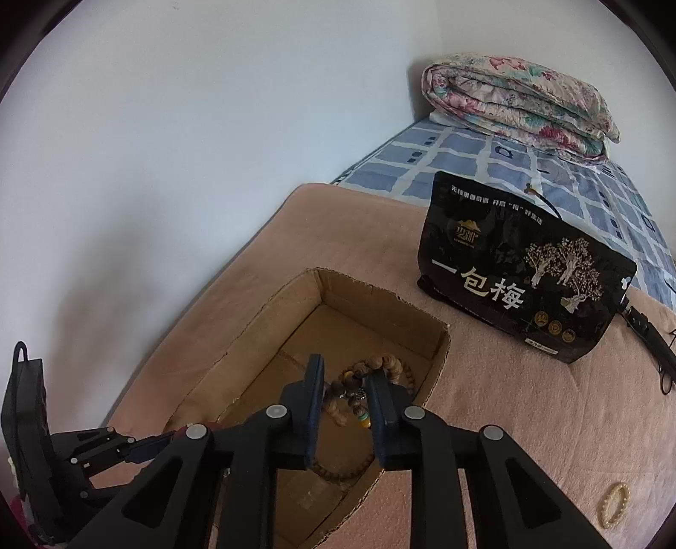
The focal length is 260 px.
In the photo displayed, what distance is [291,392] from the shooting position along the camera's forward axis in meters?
0.089

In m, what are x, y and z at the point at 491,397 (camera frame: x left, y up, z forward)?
(-0.158, -0.124, 0.214)

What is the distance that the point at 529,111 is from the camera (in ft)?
1.894

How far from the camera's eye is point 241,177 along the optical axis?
39.1 cm

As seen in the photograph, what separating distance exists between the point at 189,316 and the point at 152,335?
7.6 cm

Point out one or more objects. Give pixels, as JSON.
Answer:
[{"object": "wooden bead necklace", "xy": [395, 368]}]

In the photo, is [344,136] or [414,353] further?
[344,136]

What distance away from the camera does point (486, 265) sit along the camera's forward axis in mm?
238

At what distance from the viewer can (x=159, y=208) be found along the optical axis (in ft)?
0.955

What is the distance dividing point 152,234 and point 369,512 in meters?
0.414

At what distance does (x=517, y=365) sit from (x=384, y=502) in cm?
20.1

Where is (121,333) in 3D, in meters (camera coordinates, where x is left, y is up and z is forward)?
(0.316, -0.079, 0.279)

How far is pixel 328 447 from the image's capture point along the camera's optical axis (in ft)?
0.684

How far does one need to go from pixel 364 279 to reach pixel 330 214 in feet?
0.515

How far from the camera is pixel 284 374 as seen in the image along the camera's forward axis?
26.8cm

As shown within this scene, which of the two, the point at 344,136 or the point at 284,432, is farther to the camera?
the point at 344,136

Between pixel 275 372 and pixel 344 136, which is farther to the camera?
pixel 344 136

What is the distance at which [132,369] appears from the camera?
30.1 centimetres
